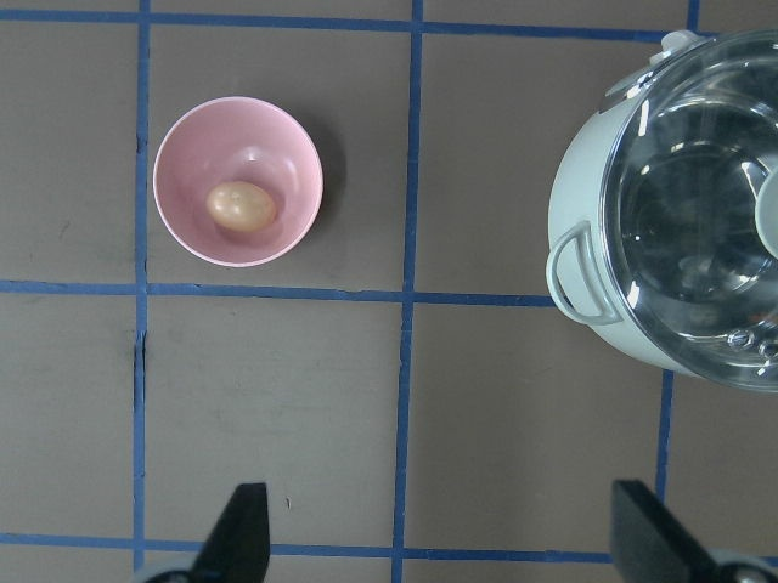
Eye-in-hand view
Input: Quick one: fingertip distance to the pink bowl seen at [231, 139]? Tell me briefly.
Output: Distance from the fingertips to the pink bowl: 40.0cm.
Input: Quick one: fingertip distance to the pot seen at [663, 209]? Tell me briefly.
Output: Distance from the fingertips to the pot: 38.3cm.
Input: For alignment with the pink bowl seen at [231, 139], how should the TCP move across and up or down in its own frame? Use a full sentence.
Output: It's 15.0cm to the left and 15.5cm up.
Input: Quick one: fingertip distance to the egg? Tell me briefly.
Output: Distance from the fingertips to the egg: 37.0cm.
